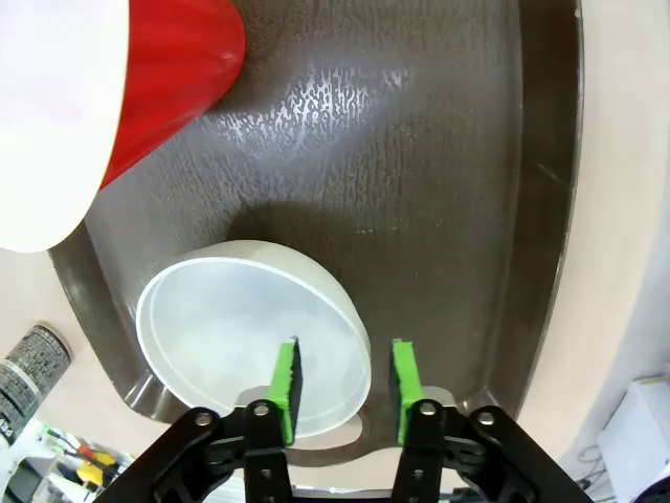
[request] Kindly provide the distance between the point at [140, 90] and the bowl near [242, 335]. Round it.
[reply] 17 centimeters
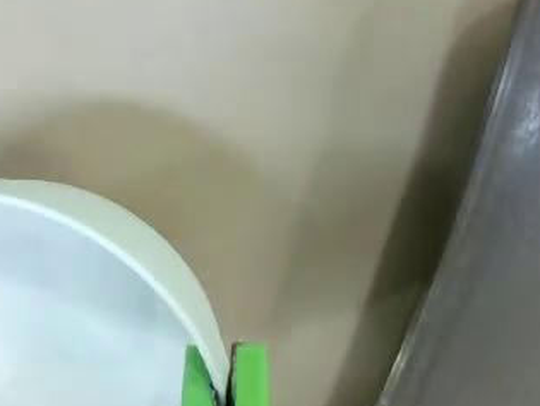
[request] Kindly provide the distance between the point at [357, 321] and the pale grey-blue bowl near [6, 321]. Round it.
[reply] 12 centimeters
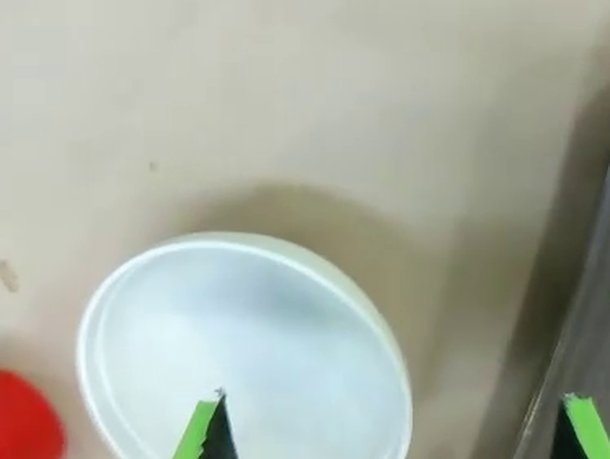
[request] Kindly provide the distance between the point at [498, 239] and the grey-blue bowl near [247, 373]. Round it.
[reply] 11 centimeters
